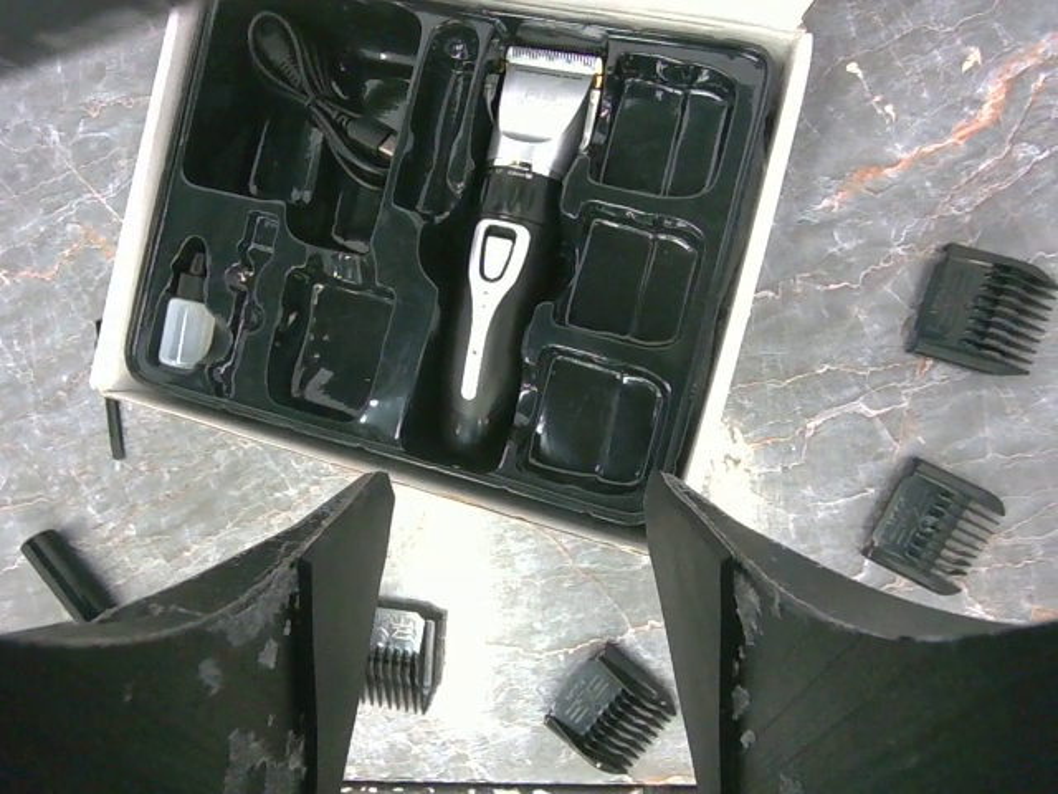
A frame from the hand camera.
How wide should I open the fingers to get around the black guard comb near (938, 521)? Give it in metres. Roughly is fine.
Approximately 0.04 m.

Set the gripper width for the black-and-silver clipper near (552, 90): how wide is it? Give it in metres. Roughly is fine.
Somewhere near 0.03 m.

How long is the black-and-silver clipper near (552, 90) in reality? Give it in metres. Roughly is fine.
I'd say 0.17 m.

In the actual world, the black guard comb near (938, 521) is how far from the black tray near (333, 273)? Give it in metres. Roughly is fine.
Roughly 0.28 m in a straight line.

